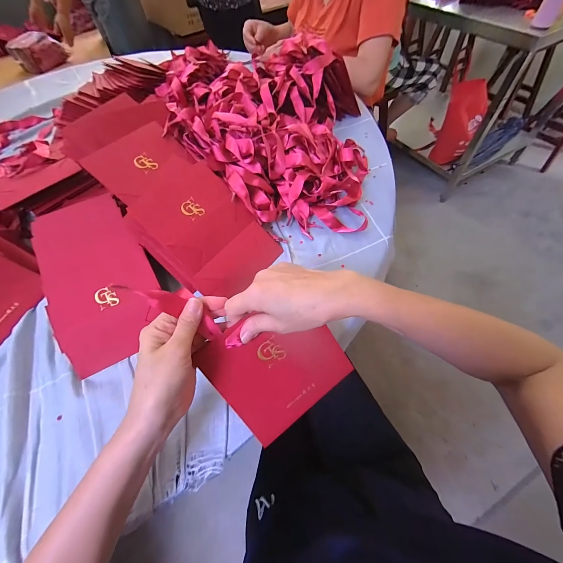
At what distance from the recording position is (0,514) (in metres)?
0.272

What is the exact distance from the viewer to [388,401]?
1.130 metres

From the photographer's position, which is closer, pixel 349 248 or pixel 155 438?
pixel 155 438

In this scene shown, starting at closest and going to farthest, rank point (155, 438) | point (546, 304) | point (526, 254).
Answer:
point (155, 438) < point (546, 304) < point (526, 254)

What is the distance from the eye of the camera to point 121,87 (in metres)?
0.612

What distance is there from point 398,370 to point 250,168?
105.3 centimetres

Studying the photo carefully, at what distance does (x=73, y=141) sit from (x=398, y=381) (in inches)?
49.92

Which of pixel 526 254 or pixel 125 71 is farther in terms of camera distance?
pixel 526 254

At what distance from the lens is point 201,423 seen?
0.310m

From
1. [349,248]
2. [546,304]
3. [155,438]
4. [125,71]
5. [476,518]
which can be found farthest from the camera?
[546,304]

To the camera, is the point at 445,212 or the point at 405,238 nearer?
the point at 405,238

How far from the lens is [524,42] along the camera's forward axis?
95.3 centimetres

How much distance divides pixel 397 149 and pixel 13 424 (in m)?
1.997

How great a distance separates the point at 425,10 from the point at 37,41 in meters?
2.277

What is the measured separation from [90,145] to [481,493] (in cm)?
144.3

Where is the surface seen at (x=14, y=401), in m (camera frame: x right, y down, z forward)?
(-0.336, 0.151, 0.326)

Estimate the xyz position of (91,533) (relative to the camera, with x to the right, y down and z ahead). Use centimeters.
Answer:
(-14.5, 19.2, 19.7)

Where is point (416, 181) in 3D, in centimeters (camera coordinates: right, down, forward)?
(87.1, -64.3, 166.9)

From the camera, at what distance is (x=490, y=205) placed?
65.97 inches

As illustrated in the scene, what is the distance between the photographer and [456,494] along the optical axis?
93.1cm

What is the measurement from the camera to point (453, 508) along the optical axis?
0.919 meters

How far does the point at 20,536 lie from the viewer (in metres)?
0.262
